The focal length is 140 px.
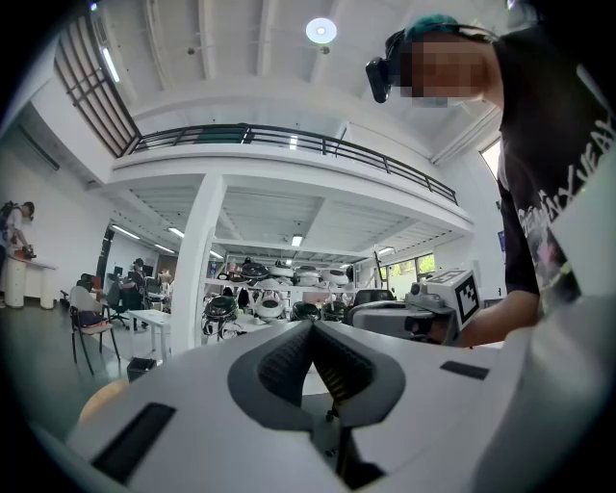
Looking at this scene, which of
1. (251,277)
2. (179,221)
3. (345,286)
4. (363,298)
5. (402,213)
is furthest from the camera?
(179,221)

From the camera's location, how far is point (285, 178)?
166.3 cm

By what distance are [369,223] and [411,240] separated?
203.8 centimetres

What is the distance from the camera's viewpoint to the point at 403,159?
3.17 metres

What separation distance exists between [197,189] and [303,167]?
163.6cm

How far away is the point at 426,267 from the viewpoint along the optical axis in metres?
4.11

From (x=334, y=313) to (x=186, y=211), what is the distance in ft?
12.29

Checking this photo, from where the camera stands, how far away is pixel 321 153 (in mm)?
2202

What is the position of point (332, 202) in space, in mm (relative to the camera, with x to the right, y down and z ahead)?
(423, -777, 2495)

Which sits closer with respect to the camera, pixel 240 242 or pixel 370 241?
pixel 240 242

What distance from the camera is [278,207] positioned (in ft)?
8.91

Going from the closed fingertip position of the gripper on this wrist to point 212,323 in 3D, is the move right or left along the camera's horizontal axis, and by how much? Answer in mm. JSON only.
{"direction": "left", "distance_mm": 957}

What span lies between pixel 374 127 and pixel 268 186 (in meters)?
3.40

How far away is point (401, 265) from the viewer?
17.552 feet

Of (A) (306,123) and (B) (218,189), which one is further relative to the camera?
(A) (306,123)

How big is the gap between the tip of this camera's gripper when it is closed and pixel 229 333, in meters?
1.60

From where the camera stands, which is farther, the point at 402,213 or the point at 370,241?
the point at 370,241

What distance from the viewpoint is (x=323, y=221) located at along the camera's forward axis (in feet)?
10.52

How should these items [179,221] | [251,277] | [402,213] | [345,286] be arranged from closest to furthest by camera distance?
[251,277], [345,286], [402,213], [179,221]

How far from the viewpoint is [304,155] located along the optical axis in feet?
5.60

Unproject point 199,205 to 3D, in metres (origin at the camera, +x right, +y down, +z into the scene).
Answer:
(-1.210, -0.456, 1.366)

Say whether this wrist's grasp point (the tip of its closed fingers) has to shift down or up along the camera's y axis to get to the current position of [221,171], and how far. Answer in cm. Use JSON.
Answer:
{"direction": "up", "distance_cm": 97.7}

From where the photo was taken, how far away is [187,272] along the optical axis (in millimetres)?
1173

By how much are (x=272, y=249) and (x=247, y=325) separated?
3.007 feet

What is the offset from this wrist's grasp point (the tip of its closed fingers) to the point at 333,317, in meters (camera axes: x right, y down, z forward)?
(0.288, 0.791, 1.509)

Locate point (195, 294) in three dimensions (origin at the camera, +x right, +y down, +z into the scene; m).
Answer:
(-1.133, 0.480, 1.210)

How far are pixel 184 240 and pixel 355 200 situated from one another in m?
2.20
